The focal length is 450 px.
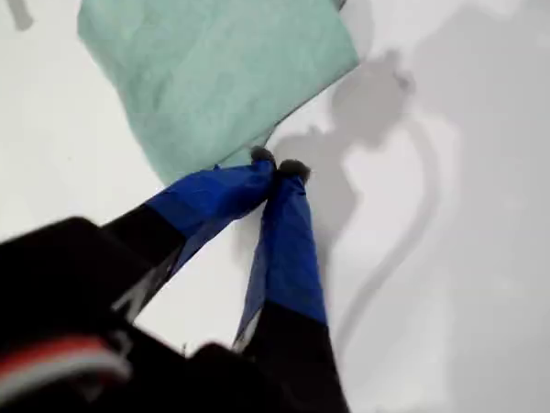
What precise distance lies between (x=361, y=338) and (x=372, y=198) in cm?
9.8

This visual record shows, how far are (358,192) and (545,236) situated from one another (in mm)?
116

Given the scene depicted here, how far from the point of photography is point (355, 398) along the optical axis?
319 millimetres

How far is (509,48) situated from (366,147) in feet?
0.335

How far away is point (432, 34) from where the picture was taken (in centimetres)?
28.9

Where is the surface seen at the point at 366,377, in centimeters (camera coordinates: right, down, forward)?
(6.3, 11.9, 31.7)

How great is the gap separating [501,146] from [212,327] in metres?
0.238

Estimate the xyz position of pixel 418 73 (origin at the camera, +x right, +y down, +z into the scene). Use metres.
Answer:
(0.093, -0.086, 0.293)

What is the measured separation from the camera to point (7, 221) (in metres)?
0.387

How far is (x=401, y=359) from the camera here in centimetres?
31.1

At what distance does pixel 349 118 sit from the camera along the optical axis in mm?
305

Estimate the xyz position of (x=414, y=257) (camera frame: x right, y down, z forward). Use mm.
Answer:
(94, 34, 304)

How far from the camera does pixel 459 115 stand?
11.33 inches

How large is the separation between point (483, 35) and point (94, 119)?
0.291m

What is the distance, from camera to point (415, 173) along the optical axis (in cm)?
29.7

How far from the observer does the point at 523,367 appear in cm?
29.0

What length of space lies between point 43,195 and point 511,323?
0.367m

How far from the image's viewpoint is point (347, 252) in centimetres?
32.0
